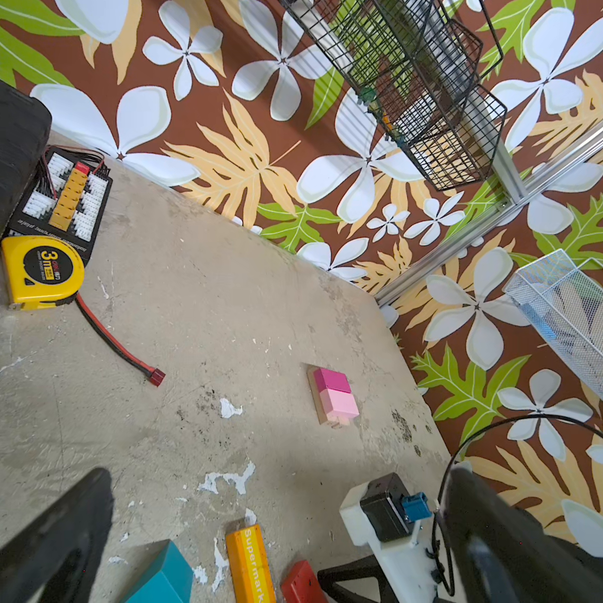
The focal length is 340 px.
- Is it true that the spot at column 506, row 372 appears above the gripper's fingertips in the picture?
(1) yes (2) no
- (1) yes
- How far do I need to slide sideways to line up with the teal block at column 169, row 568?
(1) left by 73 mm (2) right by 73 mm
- (1) left by 73 mm
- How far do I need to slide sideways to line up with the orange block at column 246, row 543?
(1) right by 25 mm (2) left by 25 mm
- (2) left by 25 mm
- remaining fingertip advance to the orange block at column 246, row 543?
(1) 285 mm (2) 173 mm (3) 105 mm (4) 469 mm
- (3) 105 mm
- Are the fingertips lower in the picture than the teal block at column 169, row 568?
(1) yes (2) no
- (2) no
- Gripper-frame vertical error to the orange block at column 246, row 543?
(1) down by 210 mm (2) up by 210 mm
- (1) down by 210 mm
